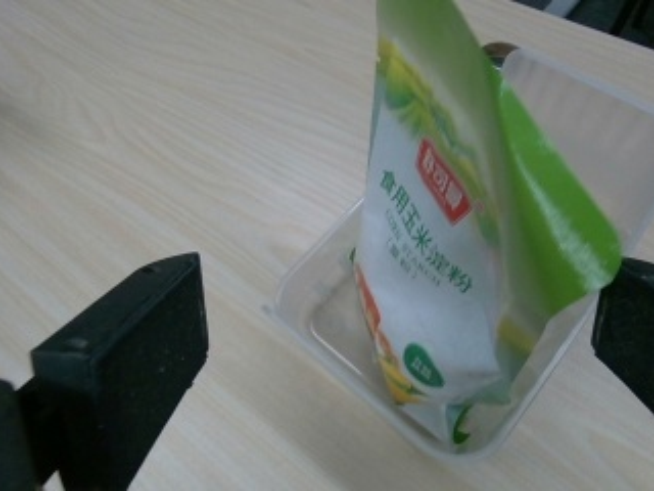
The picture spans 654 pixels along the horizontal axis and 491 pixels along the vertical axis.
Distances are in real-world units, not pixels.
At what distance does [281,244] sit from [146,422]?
270mm

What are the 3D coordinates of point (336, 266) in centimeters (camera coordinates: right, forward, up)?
(0.7, 31.4, -1.5)

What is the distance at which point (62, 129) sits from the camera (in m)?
0.429

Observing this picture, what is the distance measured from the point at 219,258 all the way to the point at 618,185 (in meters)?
0.291

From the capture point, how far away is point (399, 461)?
0.263m

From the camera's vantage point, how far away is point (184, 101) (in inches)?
16.77

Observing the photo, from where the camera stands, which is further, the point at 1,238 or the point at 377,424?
the point at 1,238

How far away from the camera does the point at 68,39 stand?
19.31 inches

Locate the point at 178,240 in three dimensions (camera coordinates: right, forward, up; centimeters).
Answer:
(-11.4, 35.6, 0.4)

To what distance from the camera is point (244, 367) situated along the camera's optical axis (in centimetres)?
30.3

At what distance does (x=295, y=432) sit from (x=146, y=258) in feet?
0.577

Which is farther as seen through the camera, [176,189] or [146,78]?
[146,78]

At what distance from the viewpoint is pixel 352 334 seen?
301 mm

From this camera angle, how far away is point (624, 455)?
246 millimetres

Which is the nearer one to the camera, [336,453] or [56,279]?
[336,453]

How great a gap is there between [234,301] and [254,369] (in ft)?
0.171

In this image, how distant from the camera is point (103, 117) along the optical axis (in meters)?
0.430
